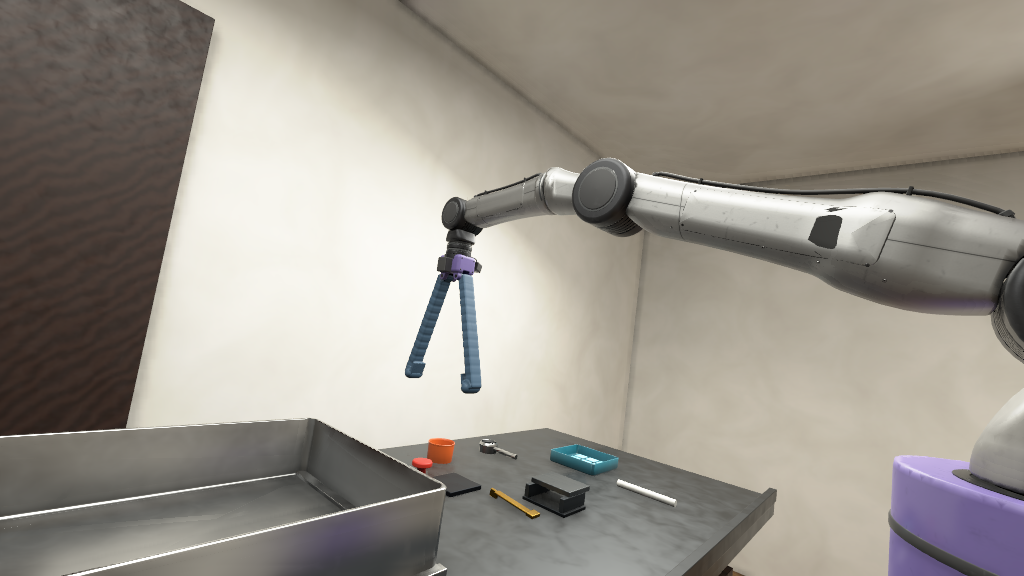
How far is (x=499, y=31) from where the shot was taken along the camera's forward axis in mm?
1867

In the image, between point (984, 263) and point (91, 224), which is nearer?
point (984, 263)

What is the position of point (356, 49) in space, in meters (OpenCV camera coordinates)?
(-0.586, -0.898, 1.637)

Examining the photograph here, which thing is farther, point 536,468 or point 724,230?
point 536,468

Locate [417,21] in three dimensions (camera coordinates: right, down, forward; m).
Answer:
(-0.399, -1.126, 1.836)

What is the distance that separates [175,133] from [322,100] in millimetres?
496

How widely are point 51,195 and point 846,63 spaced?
266.2cm

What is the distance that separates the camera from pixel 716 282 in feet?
10.187

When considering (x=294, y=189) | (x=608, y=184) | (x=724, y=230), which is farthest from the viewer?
(x=294, y=189)

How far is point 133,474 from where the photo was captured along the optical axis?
757 millimetres

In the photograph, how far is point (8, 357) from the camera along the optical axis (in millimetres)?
982

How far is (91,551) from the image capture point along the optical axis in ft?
1.962

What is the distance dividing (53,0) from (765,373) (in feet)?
11.415

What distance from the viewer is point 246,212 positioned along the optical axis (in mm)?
1379

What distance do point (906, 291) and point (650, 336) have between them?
9.764 feet

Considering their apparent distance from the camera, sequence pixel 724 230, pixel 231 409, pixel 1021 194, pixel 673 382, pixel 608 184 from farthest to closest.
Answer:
pixel 673 382 → pixel 1021 194 → pixel 231 409 → pixel 608 184 → pixel 724 230

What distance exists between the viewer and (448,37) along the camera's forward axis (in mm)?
1951

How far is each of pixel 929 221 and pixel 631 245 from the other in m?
2.959

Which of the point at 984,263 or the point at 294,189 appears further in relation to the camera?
the point at 294,189

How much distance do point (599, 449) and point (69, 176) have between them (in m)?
1.725

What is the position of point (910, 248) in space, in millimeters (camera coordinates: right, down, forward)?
(431, -43, 470)

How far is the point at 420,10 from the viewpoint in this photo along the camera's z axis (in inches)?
71.05

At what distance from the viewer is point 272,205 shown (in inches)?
56.52
